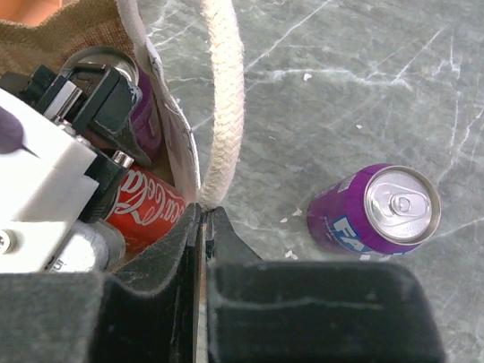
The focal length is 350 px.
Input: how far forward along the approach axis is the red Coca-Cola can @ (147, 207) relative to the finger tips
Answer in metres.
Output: 0.041 m
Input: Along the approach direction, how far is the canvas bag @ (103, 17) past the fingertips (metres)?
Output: 0.118 m
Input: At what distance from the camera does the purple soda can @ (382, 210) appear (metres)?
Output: 0.235 m
